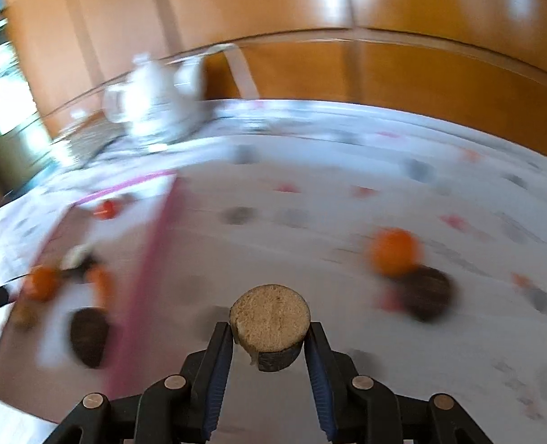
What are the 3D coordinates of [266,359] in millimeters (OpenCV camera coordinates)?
(-3, 54, 100)

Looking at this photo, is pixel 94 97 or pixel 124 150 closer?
pixel 124 150

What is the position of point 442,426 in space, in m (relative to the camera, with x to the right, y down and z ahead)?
(0.046, 0.053, 0.048)

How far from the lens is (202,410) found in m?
0.062

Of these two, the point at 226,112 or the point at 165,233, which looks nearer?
the point at 165,233

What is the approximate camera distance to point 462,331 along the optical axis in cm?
15.7

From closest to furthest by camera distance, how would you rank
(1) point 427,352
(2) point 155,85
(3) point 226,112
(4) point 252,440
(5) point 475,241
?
(4) point 252,440 → (1) point 427,352 → (5) point 475,241 → (2) point 155,85 → (3) point 226,112

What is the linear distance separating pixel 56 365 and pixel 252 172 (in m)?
0.307

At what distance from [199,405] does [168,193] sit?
10.49 inches

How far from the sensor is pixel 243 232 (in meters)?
0.264

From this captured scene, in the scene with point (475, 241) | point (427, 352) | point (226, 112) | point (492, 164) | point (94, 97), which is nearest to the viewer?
point (427, 352)

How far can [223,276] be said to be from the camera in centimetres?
22.6

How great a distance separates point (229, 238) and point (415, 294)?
170 mm

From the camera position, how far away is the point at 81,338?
0.524 ft

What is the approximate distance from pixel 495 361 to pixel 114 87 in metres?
0.698

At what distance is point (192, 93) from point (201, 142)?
0.460ft

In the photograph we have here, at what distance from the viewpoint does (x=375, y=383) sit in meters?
0.070

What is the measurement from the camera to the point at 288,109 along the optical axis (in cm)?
46.8

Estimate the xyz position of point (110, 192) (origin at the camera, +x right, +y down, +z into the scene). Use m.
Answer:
(-0.228, -0.047, 0.341)

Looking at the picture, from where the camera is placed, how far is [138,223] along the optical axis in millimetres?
304

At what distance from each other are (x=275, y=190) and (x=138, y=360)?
0.219m

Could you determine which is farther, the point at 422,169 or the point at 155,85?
the point at 155,85

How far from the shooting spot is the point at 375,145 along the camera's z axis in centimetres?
32.2
